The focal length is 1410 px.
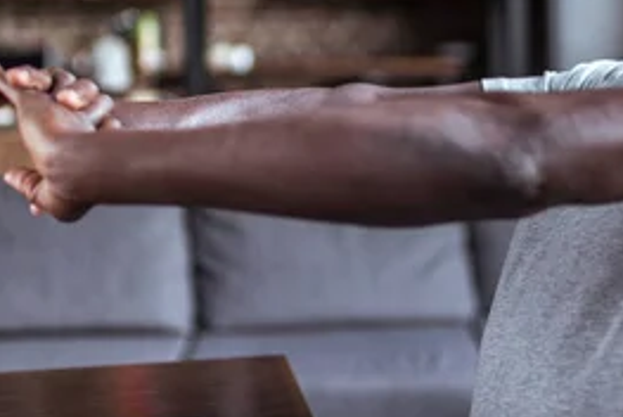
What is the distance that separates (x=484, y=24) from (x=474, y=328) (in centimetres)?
538

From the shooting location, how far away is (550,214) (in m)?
1.00

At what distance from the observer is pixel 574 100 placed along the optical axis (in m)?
0.68

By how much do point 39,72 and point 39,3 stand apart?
24.3 ft

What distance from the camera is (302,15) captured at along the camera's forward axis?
27.4 feet

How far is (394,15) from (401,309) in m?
5.32

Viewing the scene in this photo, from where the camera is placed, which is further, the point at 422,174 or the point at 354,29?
the point at 354,29

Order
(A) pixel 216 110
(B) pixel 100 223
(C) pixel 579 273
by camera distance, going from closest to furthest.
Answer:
(C) pixel 579 273
(A) pixel 216 110
(B) pixel 100 223

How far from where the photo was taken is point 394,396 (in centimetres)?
278

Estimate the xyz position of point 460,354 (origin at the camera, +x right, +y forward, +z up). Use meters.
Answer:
(0.30, 2.89, -0.30)

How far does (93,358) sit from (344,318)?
563 mm

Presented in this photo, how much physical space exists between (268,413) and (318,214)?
64cm

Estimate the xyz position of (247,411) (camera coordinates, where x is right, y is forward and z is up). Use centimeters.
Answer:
(-6, 129, -18)

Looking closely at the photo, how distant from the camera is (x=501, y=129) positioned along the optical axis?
2.15ft

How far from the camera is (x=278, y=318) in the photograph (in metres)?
3.19

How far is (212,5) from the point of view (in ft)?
27.4

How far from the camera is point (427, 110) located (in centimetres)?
66

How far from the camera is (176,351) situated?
3.03m

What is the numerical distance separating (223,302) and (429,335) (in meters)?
0.49

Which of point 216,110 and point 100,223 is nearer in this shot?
point 216,110

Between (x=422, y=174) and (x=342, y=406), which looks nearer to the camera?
(x=422, y=174)

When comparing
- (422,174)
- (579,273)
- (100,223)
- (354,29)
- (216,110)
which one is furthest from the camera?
(354,29)

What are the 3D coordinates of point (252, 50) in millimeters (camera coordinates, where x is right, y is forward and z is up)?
(-344, 8226, 916)
